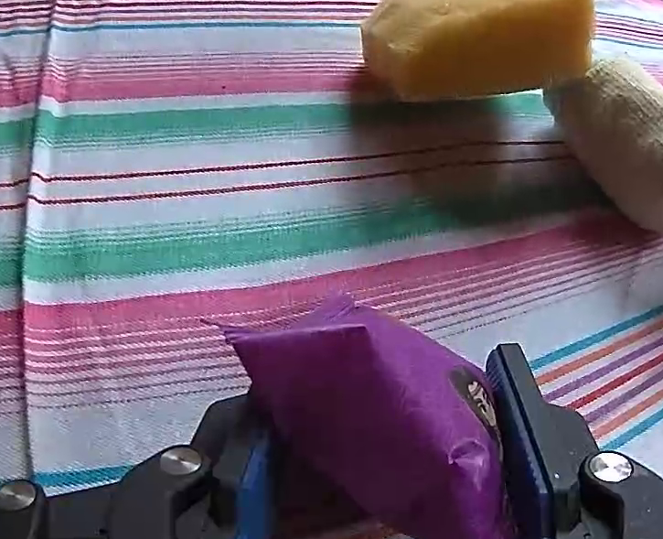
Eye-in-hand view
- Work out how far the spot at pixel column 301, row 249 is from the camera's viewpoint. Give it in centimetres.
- roughly 14.6 centimetres
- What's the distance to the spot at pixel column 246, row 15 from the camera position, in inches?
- roughly 7.9 inches
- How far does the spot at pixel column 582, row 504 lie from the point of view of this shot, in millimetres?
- roughly 73 millimetres
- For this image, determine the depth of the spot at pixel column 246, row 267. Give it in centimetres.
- roughly 13.9 centimetres
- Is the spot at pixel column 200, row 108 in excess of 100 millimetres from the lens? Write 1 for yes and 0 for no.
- 1
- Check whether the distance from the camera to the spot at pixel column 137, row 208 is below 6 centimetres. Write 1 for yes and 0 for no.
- 0
